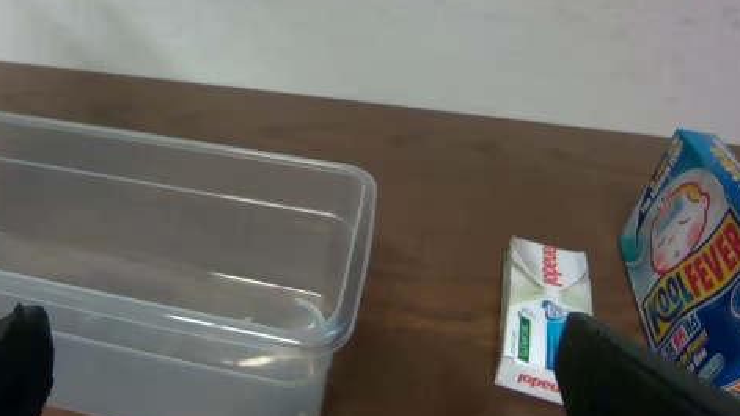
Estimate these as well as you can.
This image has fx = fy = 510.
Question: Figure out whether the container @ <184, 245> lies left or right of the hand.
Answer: Aligning the TCP with the container @ <184, 245> requires a shift to the left.

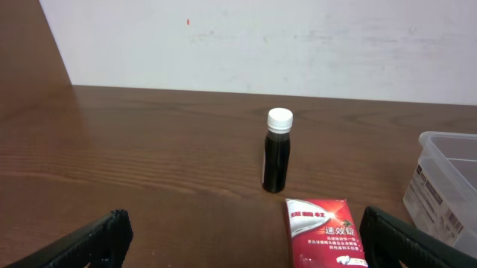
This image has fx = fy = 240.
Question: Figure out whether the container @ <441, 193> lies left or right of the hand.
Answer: Aligning the TCP with the container @ <441, 193> requires a shift to the right.

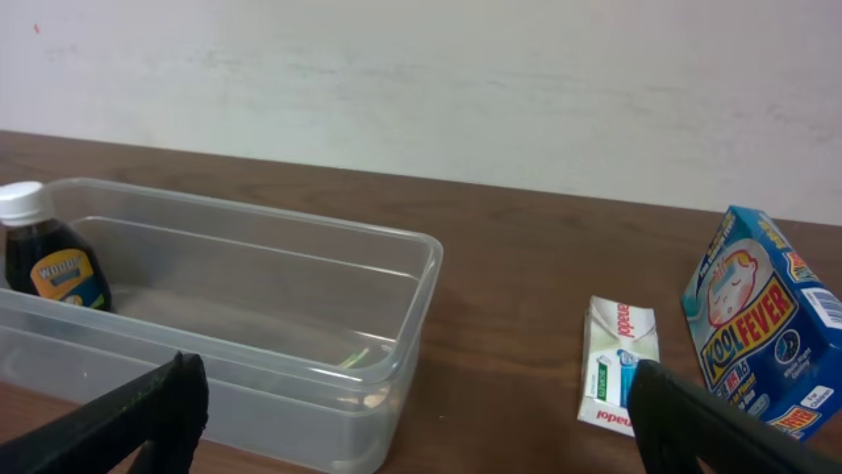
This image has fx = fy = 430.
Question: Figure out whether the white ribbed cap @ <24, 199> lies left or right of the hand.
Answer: Aligning the TCP with the white ribbed cap @ <24, 199> requires a shift to the left.

